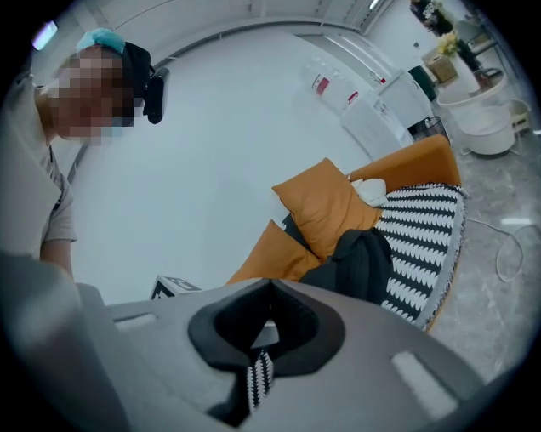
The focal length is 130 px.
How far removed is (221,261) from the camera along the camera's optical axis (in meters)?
0.75

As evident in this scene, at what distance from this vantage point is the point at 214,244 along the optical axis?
746 millimetres

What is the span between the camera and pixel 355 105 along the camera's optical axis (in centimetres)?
67.2

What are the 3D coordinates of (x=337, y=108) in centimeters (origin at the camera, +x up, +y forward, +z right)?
(93.8, 84.4, 58.1)

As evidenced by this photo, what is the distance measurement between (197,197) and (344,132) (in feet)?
4.06

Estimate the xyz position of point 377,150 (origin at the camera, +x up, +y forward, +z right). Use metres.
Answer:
(0.557, 0.826, 0.903)

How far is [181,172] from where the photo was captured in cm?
72.0

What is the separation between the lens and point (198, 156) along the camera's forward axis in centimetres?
73.6

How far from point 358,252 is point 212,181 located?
0.81 meters

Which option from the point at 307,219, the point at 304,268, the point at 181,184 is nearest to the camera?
the point at 304,268

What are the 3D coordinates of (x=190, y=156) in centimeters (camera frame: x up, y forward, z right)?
(39.0, 72.8, -52.7)

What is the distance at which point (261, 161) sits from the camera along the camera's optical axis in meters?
0.79

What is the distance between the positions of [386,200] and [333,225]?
0.30 meters

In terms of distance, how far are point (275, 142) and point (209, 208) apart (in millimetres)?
614

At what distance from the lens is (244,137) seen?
30.62 inches

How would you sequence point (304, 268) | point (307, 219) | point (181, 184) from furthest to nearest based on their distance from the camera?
1. point (181, 184)
2. point (307, 219)
3. point (304, 268)

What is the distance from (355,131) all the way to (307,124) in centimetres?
44.4

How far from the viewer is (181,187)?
721 mm

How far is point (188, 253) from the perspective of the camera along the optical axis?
722 mm

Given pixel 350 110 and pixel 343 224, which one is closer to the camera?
pixel 343 224

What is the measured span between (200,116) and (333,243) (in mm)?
1189

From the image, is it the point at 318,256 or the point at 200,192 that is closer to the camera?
the point at 318,256

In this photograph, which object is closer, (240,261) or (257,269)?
(257,269)
